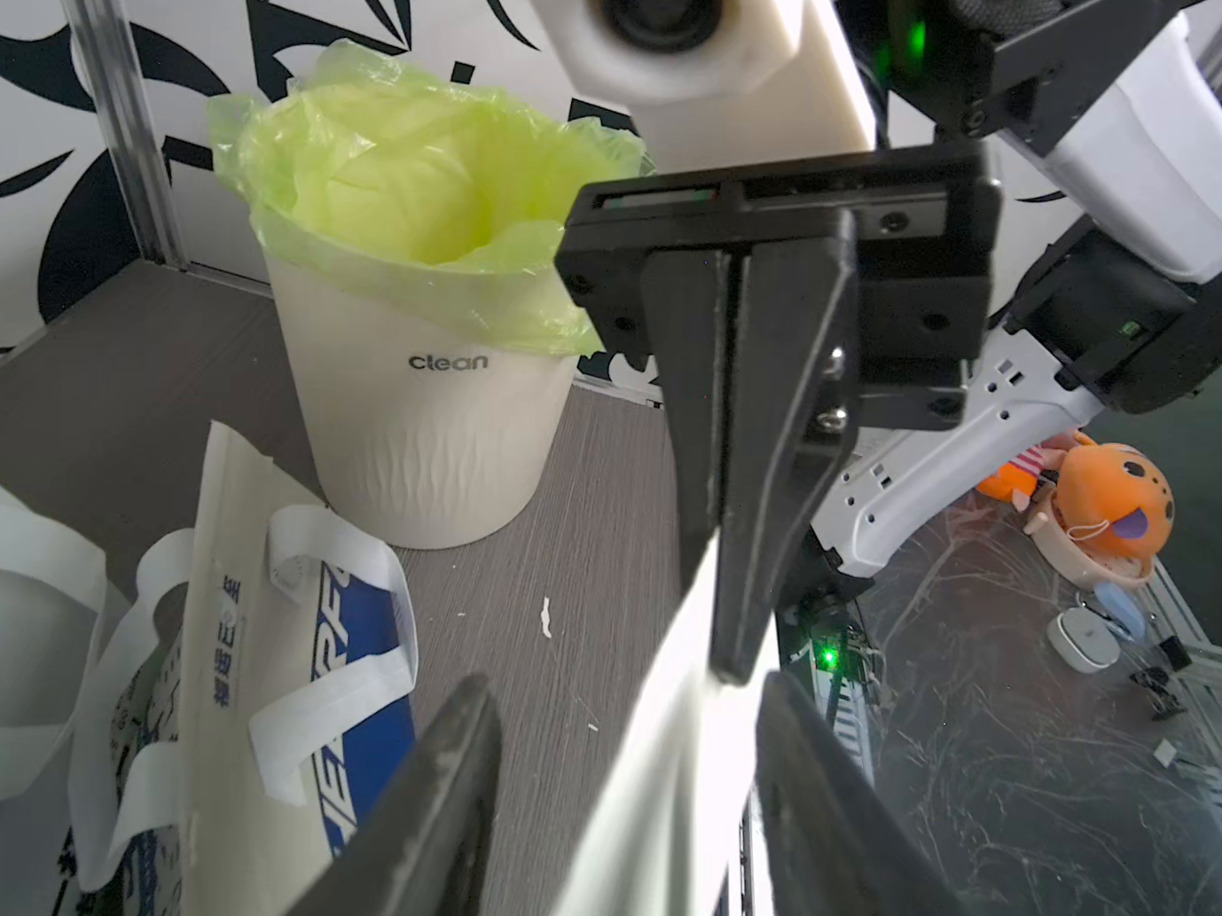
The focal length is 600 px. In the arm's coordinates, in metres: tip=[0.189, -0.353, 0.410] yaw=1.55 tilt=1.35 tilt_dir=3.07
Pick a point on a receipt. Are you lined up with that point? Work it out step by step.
Receipt: pixel (668, 771)
Where the gripper would land if lowered straight down: (616, 708)
Offset right in the image ~ 0.010 m
Offset up in the image ~ -0.005 m
Image right, in the arm's axes = (cos(yaw), sin(yaw)) = (cos(1.55), sin(1.55)) = (0.021, 1.000)
Image up, in the arm's axes = (-sin(yaw), cos(yaw)) = (-1.000, 0.021)
Move = offset right * image right + offset up * image up = 0.010 * (0.021, 1.000) + (-0.005) * (-1.000, 0.021) = (0.005, 0.010) m
New position = tip + move = (0.189, -0.353) + (0.005, 0.010) = (0.194, -0.343) m
Distance to move = sqrt(0.005**2 + 0.010**2) = 0.011 m
Lined up (within 0.02 m)? 0.011 < 0.02, so yes
